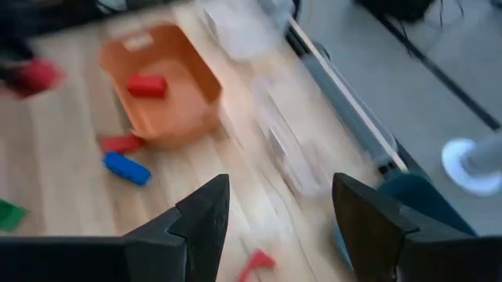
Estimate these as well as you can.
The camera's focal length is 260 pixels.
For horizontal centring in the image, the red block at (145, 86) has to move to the right.
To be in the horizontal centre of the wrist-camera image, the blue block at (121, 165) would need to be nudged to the right.
